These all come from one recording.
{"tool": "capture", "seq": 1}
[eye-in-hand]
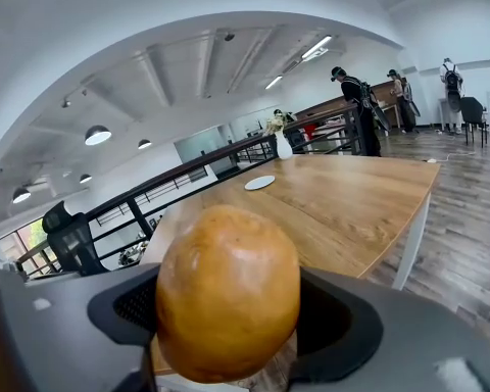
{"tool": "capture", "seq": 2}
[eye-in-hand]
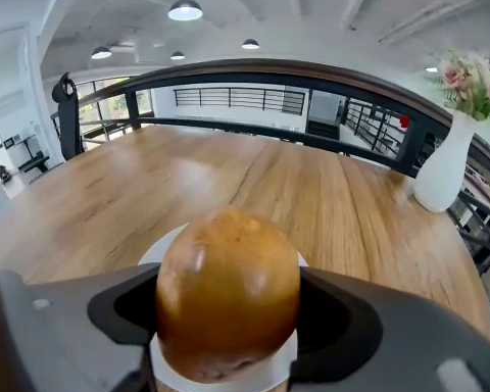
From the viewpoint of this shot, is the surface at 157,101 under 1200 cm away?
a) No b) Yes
b)
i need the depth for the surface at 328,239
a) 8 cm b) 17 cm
b)
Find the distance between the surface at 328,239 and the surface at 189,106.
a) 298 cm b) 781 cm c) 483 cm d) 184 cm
b)
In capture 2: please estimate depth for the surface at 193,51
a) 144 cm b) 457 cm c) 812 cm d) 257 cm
b)
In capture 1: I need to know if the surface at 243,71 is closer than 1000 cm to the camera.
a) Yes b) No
a)
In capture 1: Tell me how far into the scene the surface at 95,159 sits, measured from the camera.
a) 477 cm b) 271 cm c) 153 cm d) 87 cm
a)
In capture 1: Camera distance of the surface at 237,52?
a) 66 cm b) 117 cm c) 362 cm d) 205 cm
c)
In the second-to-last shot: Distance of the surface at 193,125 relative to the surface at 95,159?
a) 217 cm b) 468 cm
b)
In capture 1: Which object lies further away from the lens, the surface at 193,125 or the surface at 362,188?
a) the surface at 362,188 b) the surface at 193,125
b)
